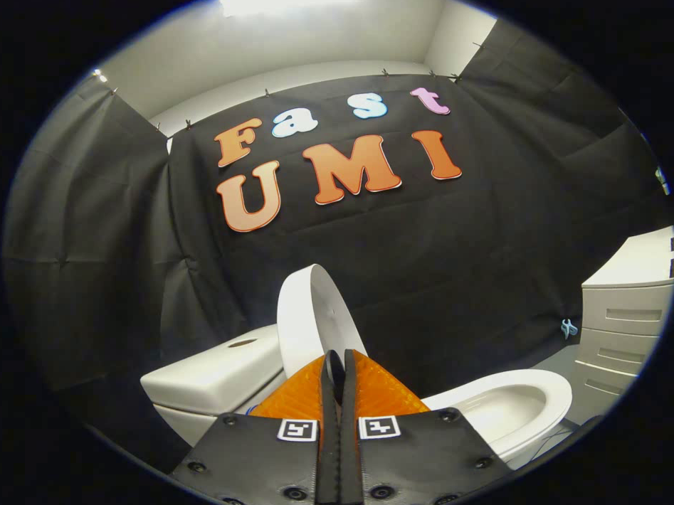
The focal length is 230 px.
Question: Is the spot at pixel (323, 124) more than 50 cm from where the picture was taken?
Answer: yes

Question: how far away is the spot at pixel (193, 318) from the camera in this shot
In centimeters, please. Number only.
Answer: 92.0

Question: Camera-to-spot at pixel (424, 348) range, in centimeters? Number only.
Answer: 89.7

